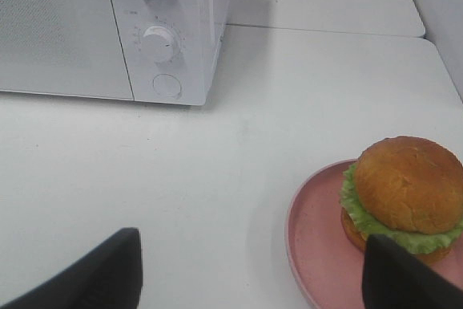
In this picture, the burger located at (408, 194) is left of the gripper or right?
right
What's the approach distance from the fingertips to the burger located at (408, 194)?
about 19.4 cm
